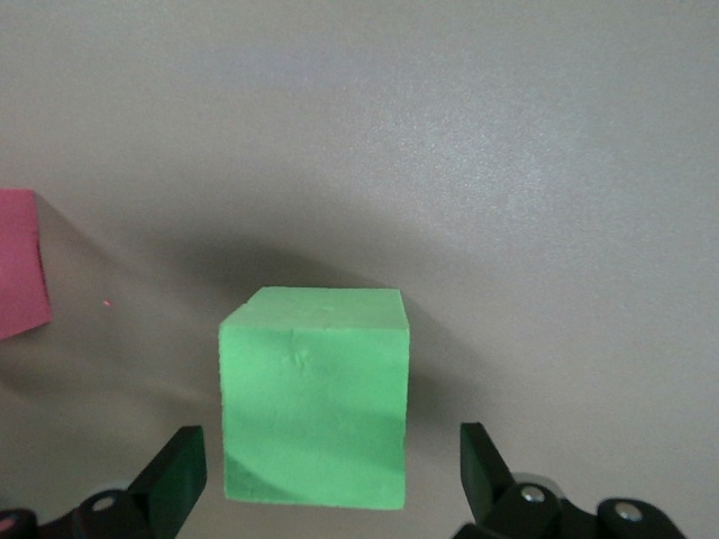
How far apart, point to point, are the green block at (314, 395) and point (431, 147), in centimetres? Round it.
about 11 cm
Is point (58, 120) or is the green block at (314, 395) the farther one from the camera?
point (58, 120)
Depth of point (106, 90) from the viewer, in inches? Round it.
about 7 in
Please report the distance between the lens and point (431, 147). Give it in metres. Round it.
about 0.17 m
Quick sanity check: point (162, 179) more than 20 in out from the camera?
no
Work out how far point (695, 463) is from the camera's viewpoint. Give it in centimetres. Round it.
about 19 cm
